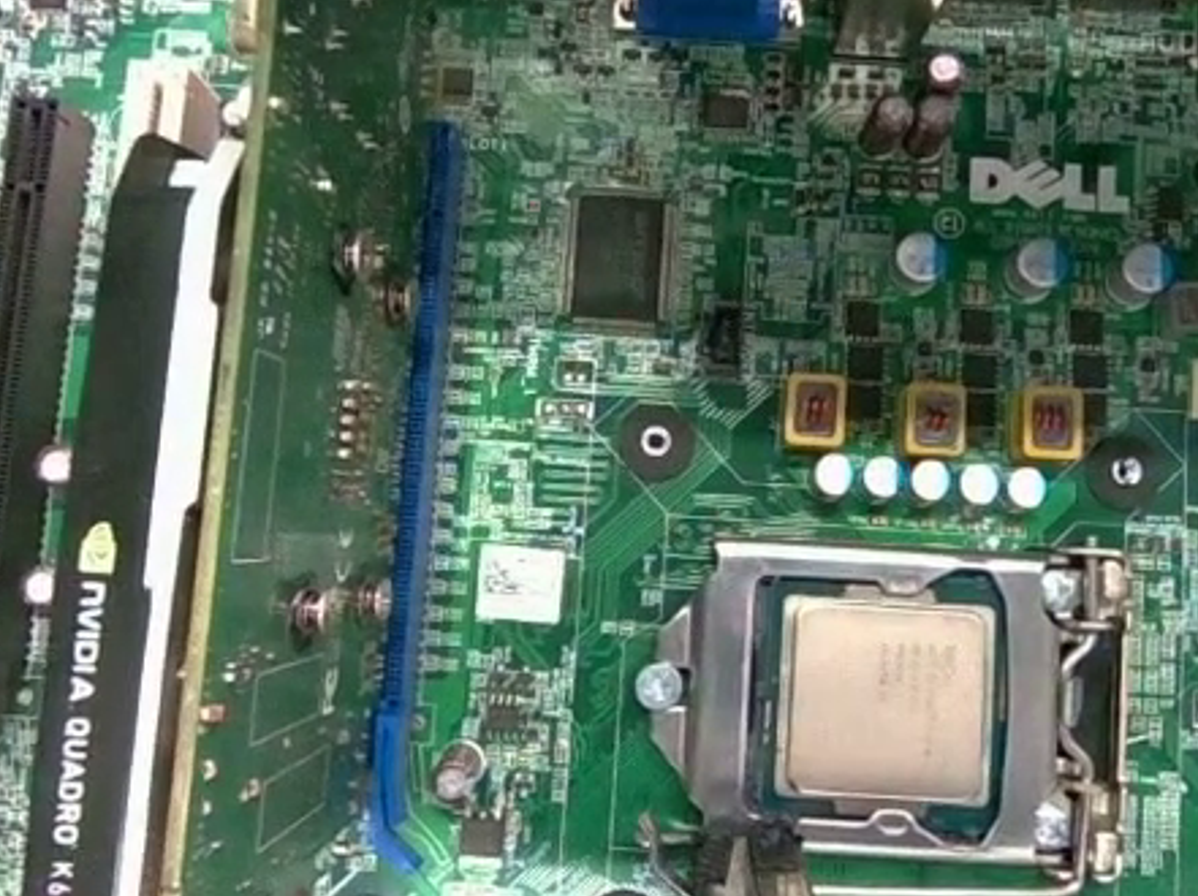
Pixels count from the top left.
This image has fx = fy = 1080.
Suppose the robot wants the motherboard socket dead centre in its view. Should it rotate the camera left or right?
right

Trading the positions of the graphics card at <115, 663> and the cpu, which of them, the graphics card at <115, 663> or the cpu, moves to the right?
the graphics card

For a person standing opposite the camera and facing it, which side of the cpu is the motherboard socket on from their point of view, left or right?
left

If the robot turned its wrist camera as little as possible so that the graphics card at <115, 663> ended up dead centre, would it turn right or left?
left

